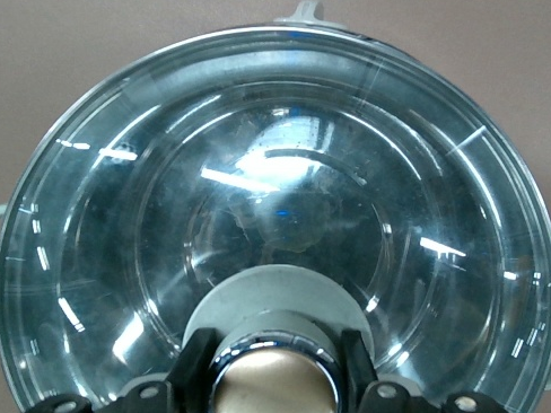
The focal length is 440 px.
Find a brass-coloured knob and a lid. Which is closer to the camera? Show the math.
Brass-coloured knob: at (274, 400), depth ≈ 12.9 cm
Lid: at (279, 170), depth ≈ 19.0 cm
Depths: 12.9 < 19.0
Closer: brass-coloured knob
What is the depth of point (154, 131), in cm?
18.1
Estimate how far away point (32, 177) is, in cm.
17.1
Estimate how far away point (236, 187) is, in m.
0.191
